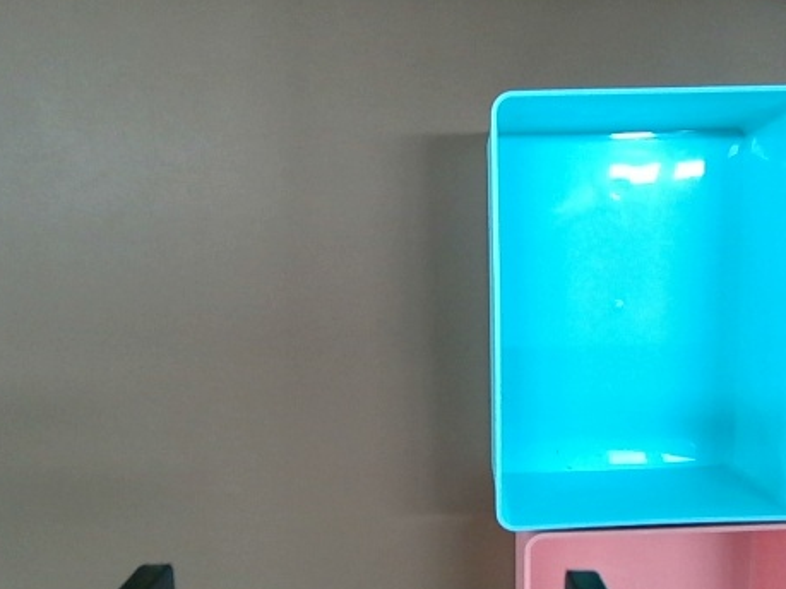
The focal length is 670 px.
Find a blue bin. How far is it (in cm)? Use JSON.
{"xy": [660, 213], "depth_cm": 56.9}
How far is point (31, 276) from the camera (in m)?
0.57
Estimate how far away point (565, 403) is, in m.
0.59
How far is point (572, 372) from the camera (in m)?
0.58
